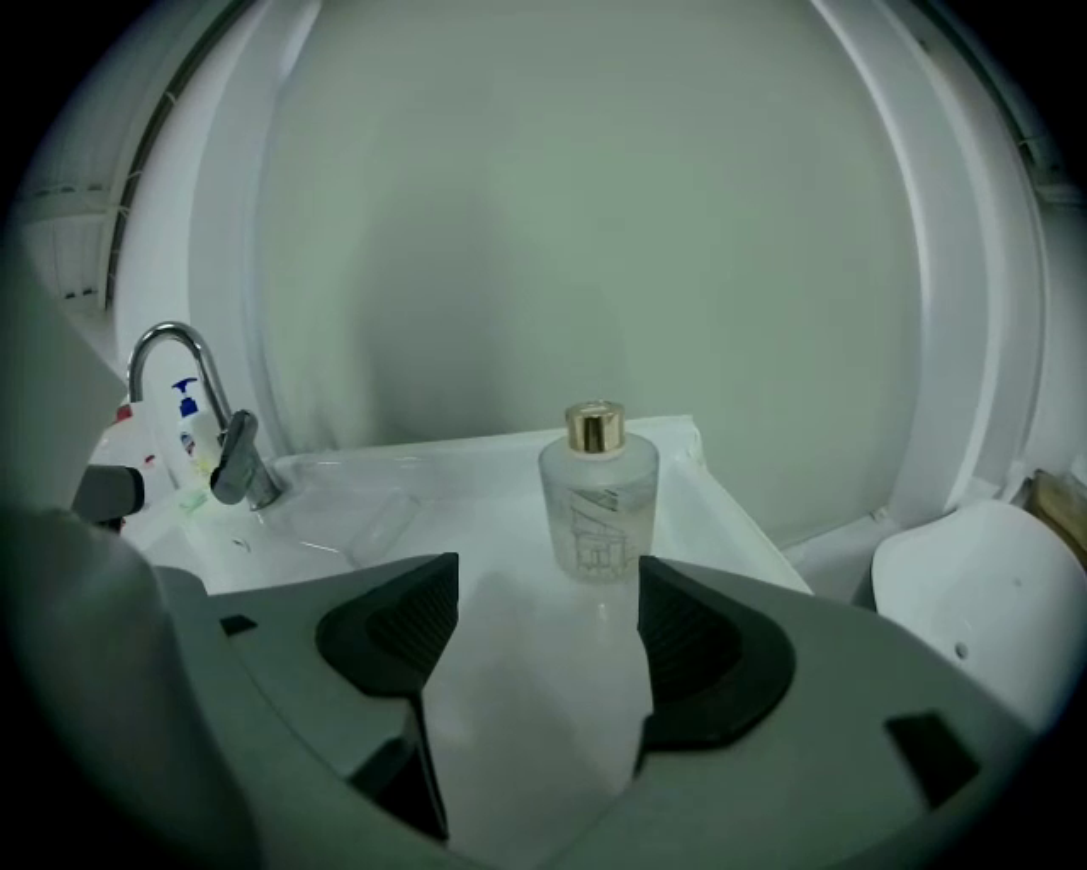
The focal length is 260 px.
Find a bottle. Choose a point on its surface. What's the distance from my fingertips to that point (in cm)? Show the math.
Where the fingertips would meet: pixel (529, 553), depth ≈ 10.7 cm
Bottle: pixel (595, 497), depth ≈ 12.4 cm
Forward = object depth - fingertip depth = 12.4 - 10.7 = 1.7 cm
Right of the fingertips ≈ 3.2 cm
Down from the fingertips ≈ -2.1 cm
Straight-line distance = √(forward² + right² + down²) = √(1.7² + 3.2² + (-2.1)²) = 4.2 cm
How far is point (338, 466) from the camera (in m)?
0.258
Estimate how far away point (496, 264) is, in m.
0.300
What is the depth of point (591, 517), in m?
0.128
